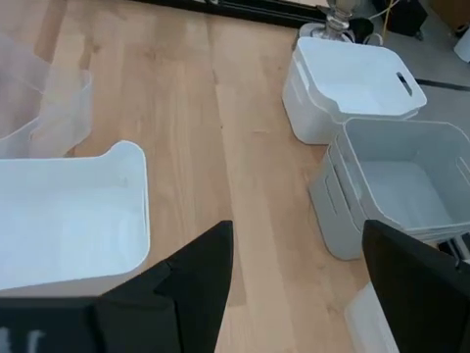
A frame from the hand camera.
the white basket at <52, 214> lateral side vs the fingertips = left
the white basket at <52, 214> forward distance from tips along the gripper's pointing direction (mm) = 203
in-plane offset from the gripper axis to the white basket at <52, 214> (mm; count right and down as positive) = [-236, 96]
